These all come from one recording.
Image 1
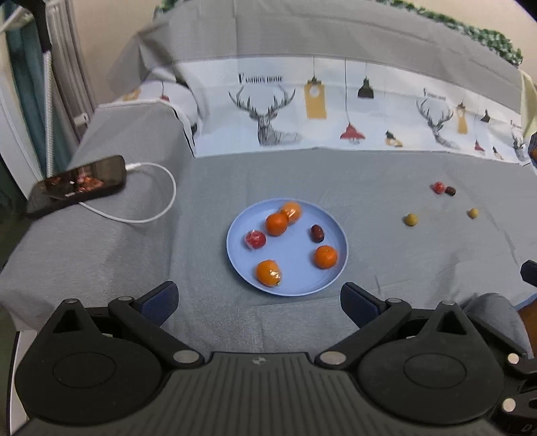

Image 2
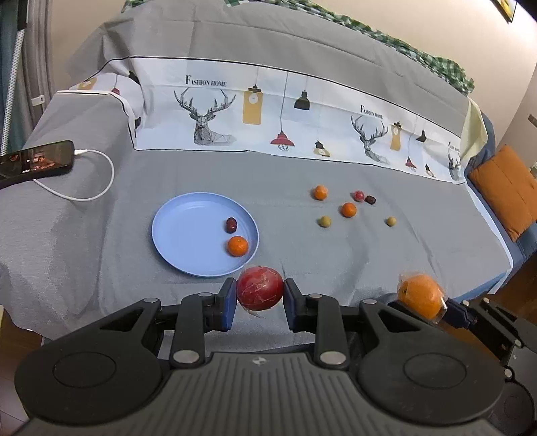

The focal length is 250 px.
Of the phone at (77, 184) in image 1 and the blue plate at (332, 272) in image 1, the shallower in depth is the phone.
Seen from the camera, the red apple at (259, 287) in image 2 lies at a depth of 129 mm.
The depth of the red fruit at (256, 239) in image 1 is 397 mm.
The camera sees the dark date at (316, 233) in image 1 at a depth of 416 mm.
